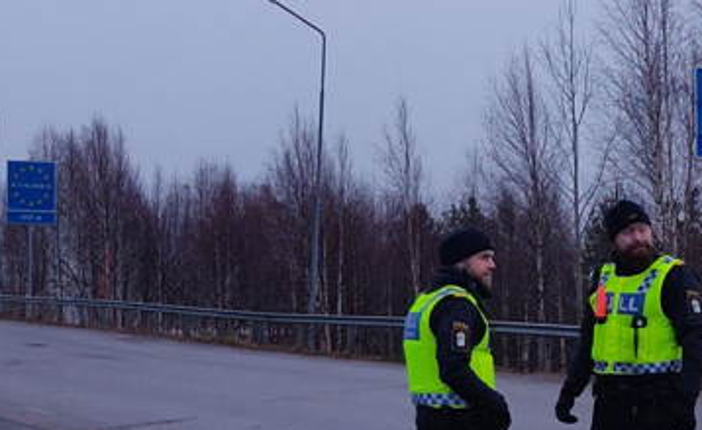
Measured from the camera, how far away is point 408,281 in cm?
6468

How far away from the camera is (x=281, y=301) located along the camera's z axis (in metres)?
73.3

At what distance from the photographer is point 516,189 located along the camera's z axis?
47.4 meters

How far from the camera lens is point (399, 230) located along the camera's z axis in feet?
221

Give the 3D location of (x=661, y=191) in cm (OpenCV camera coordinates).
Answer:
(892, -66, 3605)

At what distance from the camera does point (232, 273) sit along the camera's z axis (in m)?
75.0

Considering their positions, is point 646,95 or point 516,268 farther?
point 516,268

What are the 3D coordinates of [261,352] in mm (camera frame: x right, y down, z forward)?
(-1986, 3055, 27547)

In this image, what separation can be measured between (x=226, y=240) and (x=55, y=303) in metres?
34.7

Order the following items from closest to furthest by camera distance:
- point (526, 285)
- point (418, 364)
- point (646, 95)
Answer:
1. point (418, 364)
2. point (646, 95)
3. point (526, 285)

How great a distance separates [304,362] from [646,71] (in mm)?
17731

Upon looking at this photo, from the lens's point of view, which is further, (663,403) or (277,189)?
(277,189)

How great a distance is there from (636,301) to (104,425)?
9.33m

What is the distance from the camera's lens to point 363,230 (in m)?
71.2

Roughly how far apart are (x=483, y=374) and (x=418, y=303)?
431mm

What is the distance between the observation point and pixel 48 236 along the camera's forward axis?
77.8 m

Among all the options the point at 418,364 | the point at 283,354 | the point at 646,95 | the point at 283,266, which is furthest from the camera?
the point at 283,266

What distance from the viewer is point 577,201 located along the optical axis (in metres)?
41.5

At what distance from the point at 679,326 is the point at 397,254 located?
203ft

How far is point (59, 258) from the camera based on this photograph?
74.8 metres

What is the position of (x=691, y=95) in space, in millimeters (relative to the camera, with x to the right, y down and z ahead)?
(9758, -3416, 36202)

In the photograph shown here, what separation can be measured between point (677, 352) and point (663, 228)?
3027 cm

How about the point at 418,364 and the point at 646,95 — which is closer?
the point at 418,364
